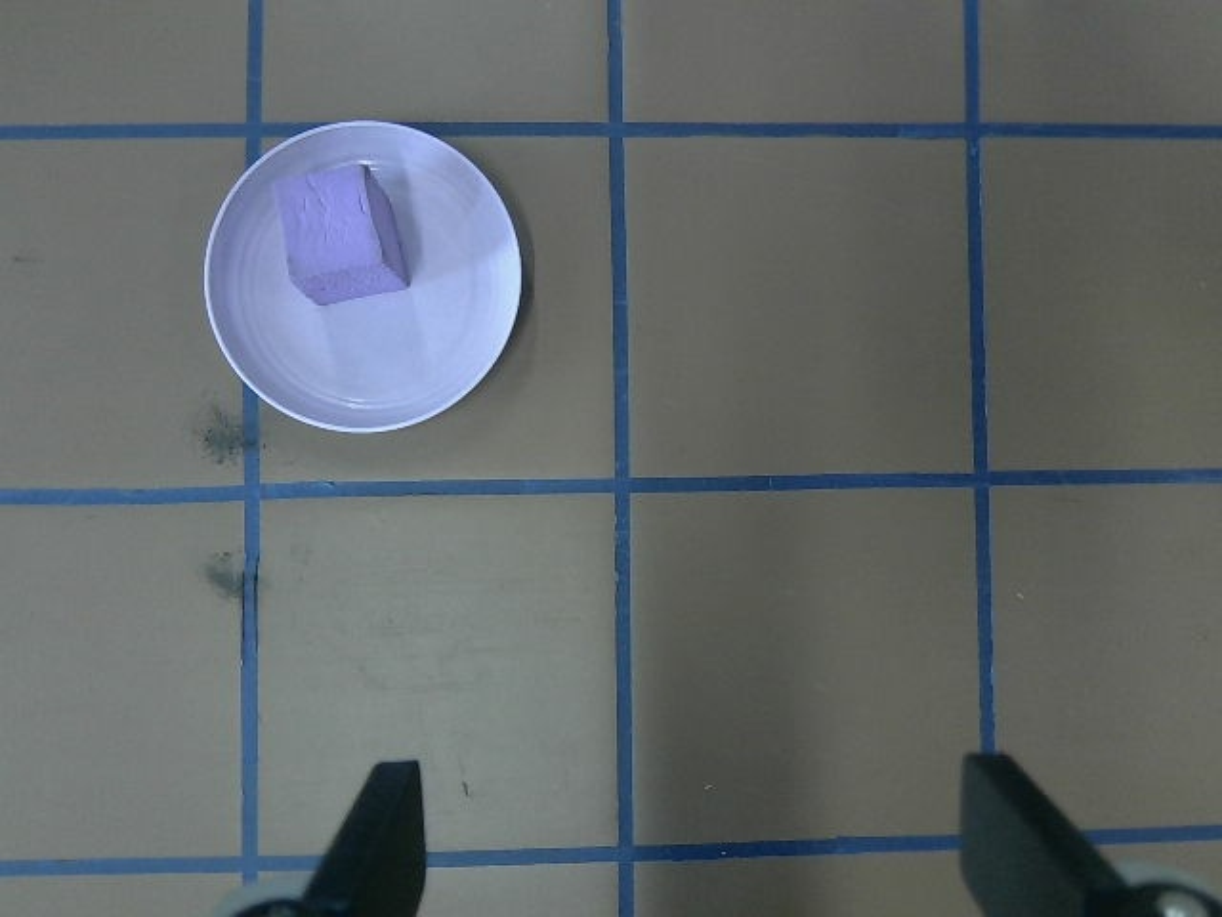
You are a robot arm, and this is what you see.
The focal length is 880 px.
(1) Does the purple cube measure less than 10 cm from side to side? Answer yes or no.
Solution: yes
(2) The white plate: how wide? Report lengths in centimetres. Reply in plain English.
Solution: Probably around 19.8 cm.
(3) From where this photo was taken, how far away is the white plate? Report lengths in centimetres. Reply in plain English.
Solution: I'd estimate 57.7 cm.
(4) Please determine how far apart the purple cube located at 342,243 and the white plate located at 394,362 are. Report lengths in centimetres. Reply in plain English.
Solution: My estimate is 8.7 cm.
